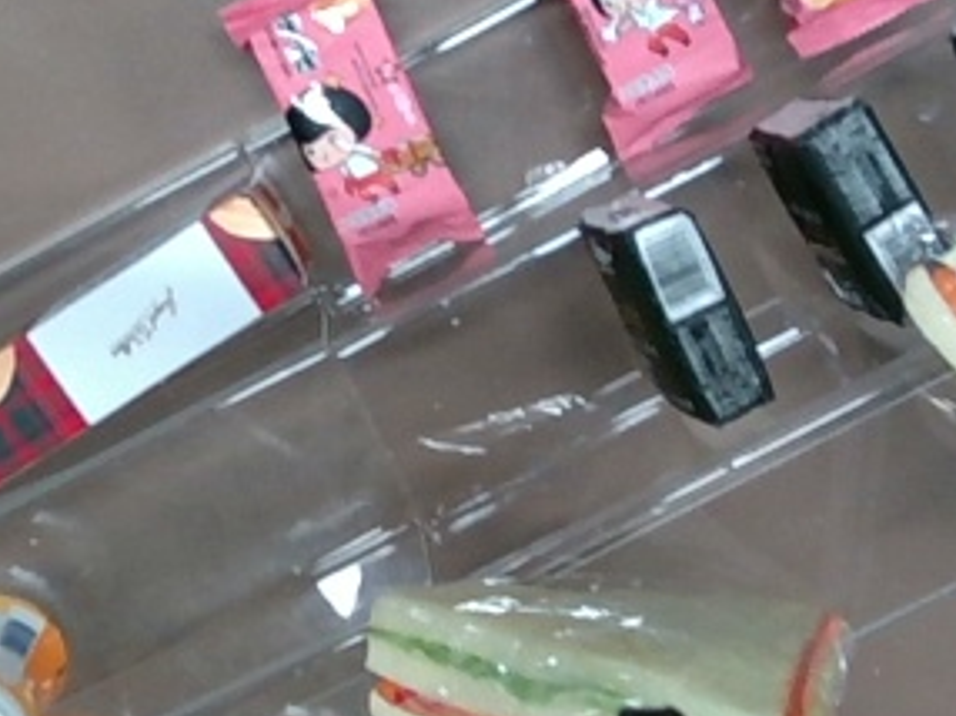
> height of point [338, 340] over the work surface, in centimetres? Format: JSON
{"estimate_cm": 0.0}
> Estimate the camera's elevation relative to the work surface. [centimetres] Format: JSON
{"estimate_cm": 55.1}
